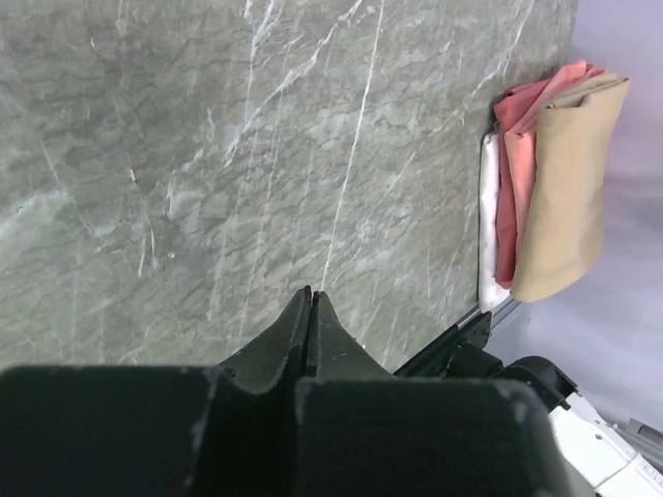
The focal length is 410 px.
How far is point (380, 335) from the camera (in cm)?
45.4
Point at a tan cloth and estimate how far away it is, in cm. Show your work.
Location: (563, 242)
Edge pixels: (551, 294), (587, 79)
Apparent size = √((587 - 551)² + (294 - 79)²) = 218 px
Actual size ≈ 26.3 cm
Depth = focal length · actual size / apparent size = 410 · 26.3 / 218 = 49.5 cm
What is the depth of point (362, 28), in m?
0.303
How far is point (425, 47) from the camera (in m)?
0.355
